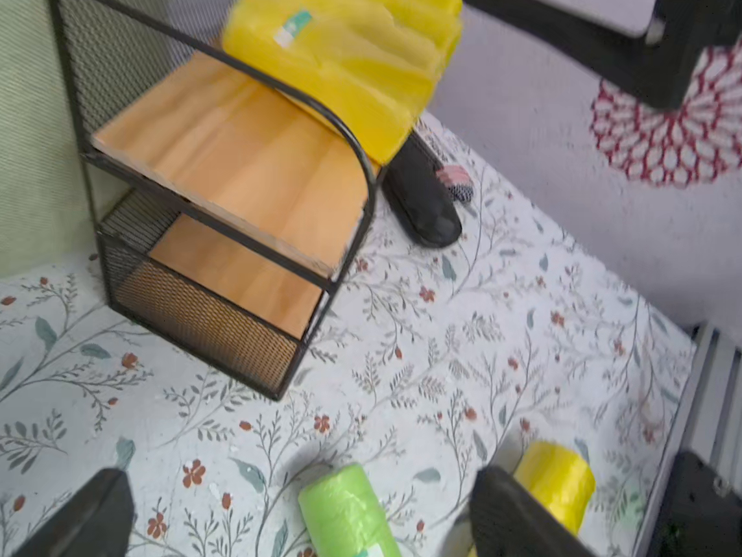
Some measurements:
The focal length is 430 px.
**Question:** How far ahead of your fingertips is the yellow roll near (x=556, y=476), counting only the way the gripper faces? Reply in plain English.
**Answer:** Something like 16.3 cm.

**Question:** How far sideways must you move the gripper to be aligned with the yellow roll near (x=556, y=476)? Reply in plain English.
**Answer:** Approximately 19.1 cm to the right.

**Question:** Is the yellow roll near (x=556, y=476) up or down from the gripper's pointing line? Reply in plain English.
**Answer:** The gripper should go down.

